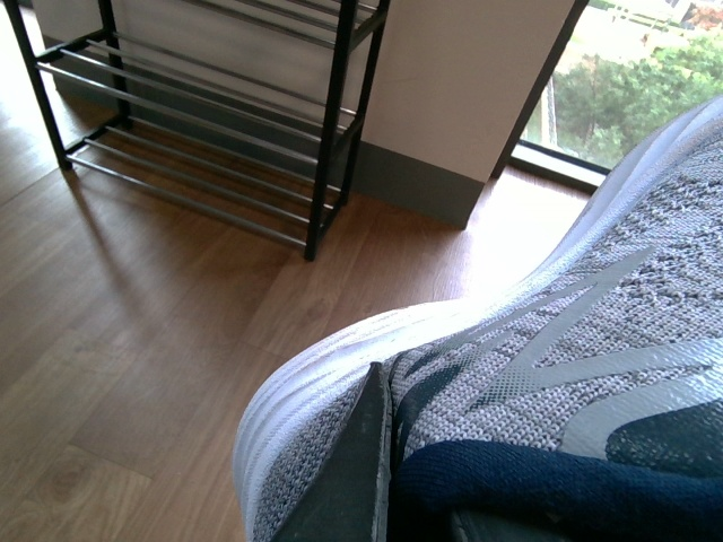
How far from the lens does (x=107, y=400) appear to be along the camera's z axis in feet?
1.935

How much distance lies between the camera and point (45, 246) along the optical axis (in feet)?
2.448

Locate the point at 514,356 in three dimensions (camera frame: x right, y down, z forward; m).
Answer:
(0.027, 0.014, 0.080)

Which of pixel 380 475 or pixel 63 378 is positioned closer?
pixel 380 475

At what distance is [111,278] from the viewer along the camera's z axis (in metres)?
0.728

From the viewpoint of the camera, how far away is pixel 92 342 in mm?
644

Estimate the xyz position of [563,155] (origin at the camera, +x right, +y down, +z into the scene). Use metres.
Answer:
(0.510, -0.306, 1.133)

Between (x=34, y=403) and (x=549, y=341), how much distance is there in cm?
69.1

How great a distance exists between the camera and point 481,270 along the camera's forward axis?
2.928 feet

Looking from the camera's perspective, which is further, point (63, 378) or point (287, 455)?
point (63, 378)

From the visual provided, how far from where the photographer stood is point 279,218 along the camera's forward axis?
883mm

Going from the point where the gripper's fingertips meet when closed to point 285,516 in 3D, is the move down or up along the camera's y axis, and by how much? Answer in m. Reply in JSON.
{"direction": "down", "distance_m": 0.026}

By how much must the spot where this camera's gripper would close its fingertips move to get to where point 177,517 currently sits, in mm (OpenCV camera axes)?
(-221, 258, 416)

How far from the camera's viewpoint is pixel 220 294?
74.5cm

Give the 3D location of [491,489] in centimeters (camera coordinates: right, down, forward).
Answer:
(1.8, 2.9, 6.0)

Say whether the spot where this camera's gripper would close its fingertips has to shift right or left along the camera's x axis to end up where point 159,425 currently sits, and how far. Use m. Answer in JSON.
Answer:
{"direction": "left", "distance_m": 0.270}

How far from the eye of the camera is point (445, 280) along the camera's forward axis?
33.64 inches

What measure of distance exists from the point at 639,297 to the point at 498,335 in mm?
26

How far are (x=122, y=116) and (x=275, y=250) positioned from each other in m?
0.478

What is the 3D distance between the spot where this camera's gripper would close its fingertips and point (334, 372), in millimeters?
26

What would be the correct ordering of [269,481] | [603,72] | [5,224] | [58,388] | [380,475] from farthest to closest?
[603,72]
[5,224]
[58,388]
[269,481]
[380,475]

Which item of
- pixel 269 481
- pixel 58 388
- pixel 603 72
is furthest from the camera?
pixel 603 72

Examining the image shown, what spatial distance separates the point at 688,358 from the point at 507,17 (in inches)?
29.62

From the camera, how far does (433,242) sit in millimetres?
929

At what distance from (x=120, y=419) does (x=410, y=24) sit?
28.16 inches

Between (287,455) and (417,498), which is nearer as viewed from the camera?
(417,498)

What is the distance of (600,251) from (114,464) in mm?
609
